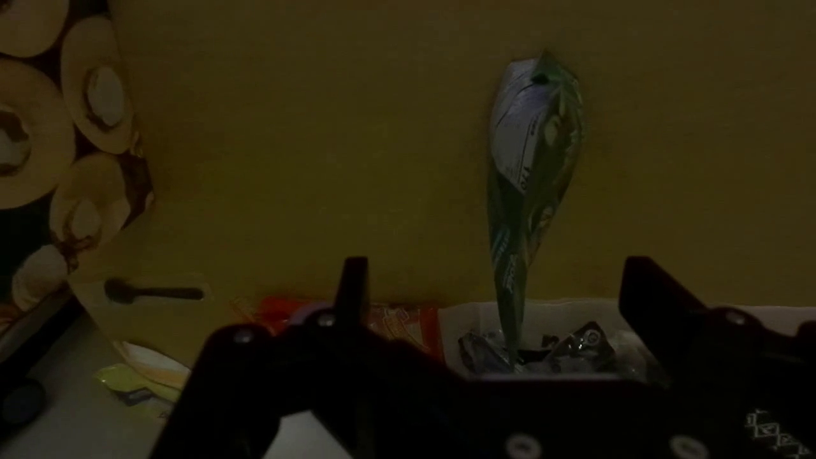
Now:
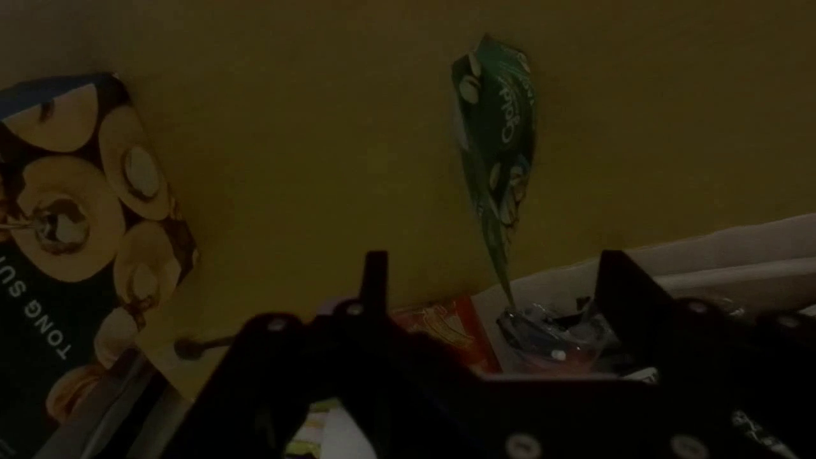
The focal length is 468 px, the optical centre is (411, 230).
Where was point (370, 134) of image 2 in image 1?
[374, 119]
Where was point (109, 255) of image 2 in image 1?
[49, 185]
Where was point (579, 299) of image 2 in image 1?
[545, 337]
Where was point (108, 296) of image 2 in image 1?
[40, 231]
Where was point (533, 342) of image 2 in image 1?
[488, 367]
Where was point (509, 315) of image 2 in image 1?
[472, 337]
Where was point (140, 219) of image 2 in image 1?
[94, 150]
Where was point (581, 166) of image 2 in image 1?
[584, 208]
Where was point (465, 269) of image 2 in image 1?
[437, 280]
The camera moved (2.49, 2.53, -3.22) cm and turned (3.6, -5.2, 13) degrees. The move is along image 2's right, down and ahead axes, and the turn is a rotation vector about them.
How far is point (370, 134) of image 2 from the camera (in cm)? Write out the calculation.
Match in image 1: (374, 119)
Lens distortion: small
Corrected for the turn = (374, 119) rotated by (-3.6, 5.2, -13) degrees = (396, 156)
Disparity in x = 396 - 370 = 26 px
Pixels from centre = 396 - 411 = -15 px
Depth = (focal length * move right - pixels from centre * move ahead) / disparity = (468 * 2.49 - (-15) * (-3.22)) / 26 = (1165.32 - 48.3) / 26 = 1117.02 / 26 = 43.0 cm
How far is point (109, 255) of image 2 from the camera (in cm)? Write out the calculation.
Match in image 1: (49, 185)
Lens distortion: small
Corrected for the turn = (49, 185) rotated by (-3.6, 5.2, -13) degrees = (114, 289)
Disparity in y = 289 - 255 = 34 px
Pixels from centre = 289 - 230 = 59 px
Depth = (focal length * move down - pixels from centre * move ahead) / disparity = (468 * 2.53 - 59 * (-3.22)) / 34 = (1184.04 - (-189.98)) / 34 = 1374.02 / 34 = 40.4 cm
